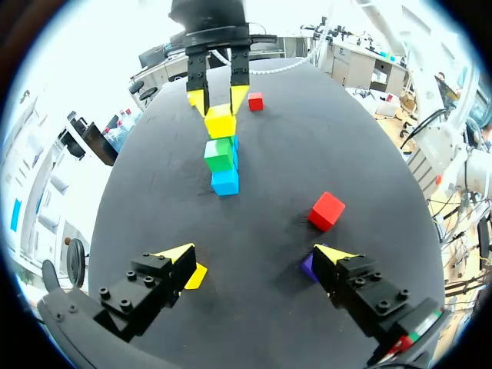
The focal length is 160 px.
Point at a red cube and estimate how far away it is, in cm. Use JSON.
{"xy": [328, 207], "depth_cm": 16.5}
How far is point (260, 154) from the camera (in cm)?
25.6
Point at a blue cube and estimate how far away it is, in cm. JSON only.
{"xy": [224, 181], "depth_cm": 20.0}
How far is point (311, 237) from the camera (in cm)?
17.9
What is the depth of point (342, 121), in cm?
28.5
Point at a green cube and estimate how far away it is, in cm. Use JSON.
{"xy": [217, 155], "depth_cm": 18.4}
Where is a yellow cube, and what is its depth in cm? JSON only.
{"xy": [219, 119], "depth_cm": 17.0}
